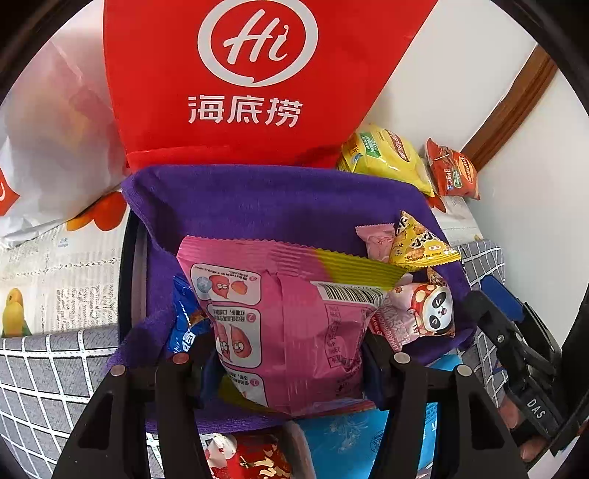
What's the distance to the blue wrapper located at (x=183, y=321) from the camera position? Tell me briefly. The distance between the lens and the blue wrapper located at (x=183, y=321) is 13.4 centimeters.
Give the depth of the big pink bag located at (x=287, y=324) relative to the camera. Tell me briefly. The big pink bag located at (x=287, y=324) sits 7.5 centimeters from the camera.
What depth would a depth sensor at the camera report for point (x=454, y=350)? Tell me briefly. Point (x=454, y=350) is at a depth of 21.4 centimeters.
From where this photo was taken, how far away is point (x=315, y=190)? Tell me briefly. From the viewpoint of this photo, point (x=315, y=190) is 23.3 centimeters away.
